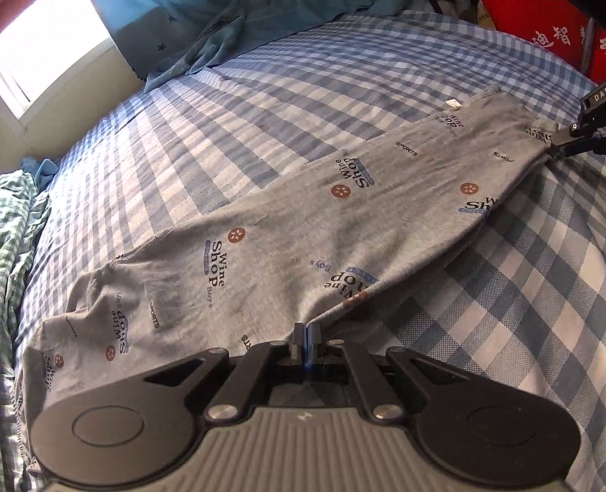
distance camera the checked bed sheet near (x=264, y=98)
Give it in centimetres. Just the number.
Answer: 39.1
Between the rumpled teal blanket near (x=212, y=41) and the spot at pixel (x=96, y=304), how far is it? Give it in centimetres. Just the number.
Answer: 80.5
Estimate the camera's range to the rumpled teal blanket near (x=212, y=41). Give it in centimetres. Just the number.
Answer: 61.2
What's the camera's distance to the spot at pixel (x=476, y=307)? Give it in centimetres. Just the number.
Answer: 16.7
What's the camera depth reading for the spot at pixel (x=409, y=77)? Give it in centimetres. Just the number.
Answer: 32.8
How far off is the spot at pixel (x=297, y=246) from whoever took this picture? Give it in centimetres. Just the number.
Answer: 21.8
